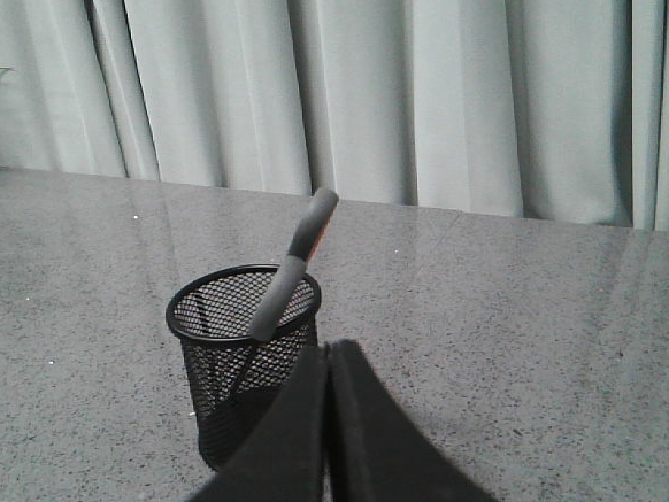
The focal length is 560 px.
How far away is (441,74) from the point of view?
0.645m

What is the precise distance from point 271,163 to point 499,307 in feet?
1.392

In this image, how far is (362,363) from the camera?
10.2 centimetres

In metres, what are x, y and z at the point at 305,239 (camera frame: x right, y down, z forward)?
(-0.013, -0.005, 0.247)

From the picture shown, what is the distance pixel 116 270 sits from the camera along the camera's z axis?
600 millimetres

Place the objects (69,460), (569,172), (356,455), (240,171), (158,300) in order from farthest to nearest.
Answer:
(240,171)
(569,172)
(158,300)
(69,460)
(356,455)

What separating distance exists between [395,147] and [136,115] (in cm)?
41.2

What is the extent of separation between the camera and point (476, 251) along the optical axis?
58.7 cm

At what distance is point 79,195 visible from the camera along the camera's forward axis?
855 millimetres

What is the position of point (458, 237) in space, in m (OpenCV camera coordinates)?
(0.136, -0.015, 0.621)

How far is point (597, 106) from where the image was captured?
0.622 meters

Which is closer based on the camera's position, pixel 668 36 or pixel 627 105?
pixel 668 36

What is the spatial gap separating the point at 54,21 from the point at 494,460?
86.3 centimetres

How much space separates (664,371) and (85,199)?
2.505 feet

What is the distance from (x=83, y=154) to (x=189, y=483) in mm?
771

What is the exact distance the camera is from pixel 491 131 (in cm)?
64.7

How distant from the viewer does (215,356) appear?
0.294 metres

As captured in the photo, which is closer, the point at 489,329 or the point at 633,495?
the point at 633,495

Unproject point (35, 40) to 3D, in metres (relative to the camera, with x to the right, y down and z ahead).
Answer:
(-0.472, -0.332, 0.883)

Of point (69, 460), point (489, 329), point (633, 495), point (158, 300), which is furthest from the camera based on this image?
point (158, 300)

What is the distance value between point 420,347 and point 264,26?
1.572ft

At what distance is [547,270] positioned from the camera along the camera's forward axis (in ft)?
1.763

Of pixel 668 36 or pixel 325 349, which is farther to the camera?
pixel 668 36
